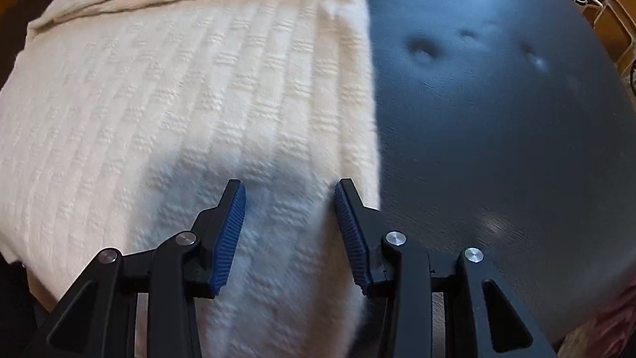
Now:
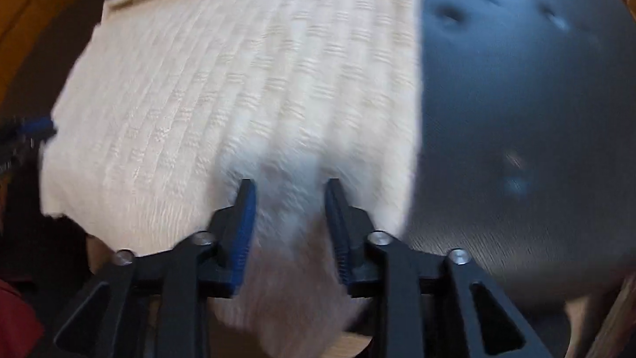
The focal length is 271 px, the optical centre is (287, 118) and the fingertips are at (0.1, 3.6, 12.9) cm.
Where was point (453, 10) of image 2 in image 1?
[426, 43]
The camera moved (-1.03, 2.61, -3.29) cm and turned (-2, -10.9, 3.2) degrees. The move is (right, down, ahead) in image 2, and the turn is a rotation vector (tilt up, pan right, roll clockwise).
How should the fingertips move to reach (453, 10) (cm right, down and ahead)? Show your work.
Same point in image 1: (426, 43)
Lens distortion: too large to triangulate
Estimated depth ≈ 19.5 cm
Right of the camera ≈ 14.8 cm
Down from the camera ≈ -9.7 cm
From the fingertips = (right, down, depth) − fingertips = (14.8, -9.7, 19.5) − (0.1, 3.6, 12.9) = (14.7, -13.3, 6.6) cm
Would the fingertips close on that exact spot? no
